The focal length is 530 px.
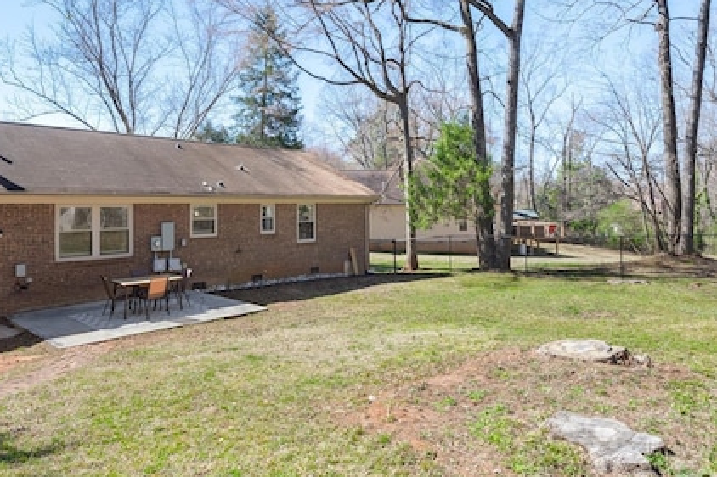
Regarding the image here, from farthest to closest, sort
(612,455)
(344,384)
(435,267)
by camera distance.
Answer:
(435,267) > (344,384) > (612,455)

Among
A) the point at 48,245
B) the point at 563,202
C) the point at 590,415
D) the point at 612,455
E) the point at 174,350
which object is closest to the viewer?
the point at 612,455

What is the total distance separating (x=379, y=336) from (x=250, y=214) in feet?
24.0

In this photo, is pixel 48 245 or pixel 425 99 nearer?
pixel 48 245

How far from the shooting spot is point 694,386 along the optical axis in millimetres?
5722

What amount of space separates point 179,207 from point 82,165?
244 centimetres

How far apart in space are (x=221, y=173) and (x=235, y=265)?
2662 mm

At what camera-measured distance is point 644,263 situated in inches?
743

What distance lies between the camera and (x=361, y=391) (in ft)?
18.5

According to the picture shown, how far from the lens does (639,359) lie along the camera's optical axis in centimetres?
649

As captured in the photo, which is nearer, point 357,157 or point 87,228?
point 87,228

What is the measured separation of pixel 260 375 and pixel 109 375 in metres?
1.89

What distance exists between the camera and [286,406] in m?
5.19

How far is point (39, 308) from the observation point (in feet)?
33.9

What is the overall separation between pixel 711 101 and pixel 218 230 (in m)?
30.1

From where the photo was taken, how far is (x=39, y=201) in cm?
1010

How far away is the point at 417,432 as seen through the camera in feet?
15.1

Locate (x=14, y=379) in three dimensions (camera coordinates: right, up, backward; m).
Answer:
(-4.31, -1.76, -6.39)

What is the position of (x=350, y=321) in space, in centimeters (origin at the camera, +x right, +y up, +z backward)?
(-17, -148, -973)

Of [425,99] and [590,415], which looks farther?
[425,99]

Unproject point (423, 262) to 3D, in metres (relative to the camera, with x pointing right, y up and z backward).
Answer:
(2.64, -0.94, -22.64)

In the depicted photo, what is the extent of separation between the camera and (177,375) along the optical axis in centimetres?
622

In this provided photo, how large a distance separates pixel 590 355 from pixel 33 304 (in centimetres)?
993
